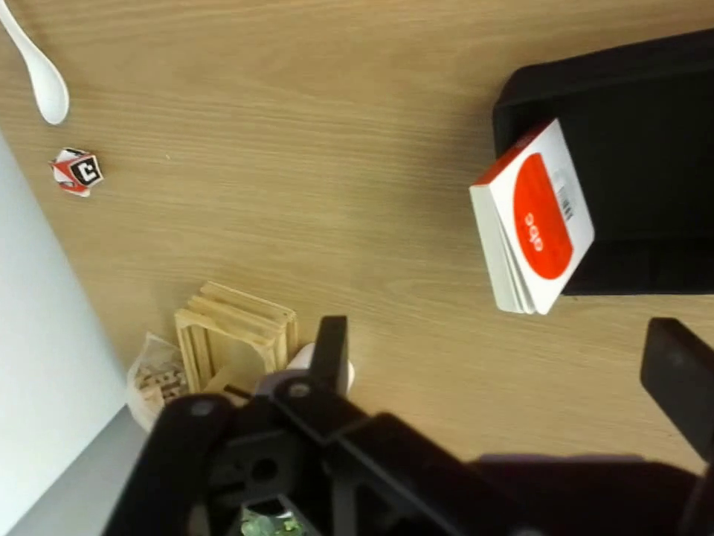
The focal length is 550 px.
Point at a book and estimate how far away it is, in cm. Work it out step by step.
Location: (532, 214)
Edge pixels: (515, 144), (553, 303)
Span in pixels = √((553 - 515)² + (303 - 144)²) = 163 px
True span ≈ 10.3 cm
Depth = focal length · true span / span in pixels = 550 · 10.3 / 163 = 34.8 cm
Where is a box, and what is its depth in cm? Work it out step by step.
Location: (700, 114)
Edge pixels: (665, 39), (684, 293)
Span in pixels = √((684 - 665)² + (293 - 39)²) = 255 px
True span ≈ 14.9 cm
Depth = focal length · true span / span in pixels = 550 · 14.9 / 255 = 32.1 cm
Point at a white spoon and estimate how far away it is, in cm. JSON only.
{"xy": [52, 97], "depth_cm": 49.9}
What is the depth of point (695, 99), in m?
0.333
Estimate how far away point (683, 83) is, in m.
0.330
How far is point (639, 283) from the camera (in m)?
0.351
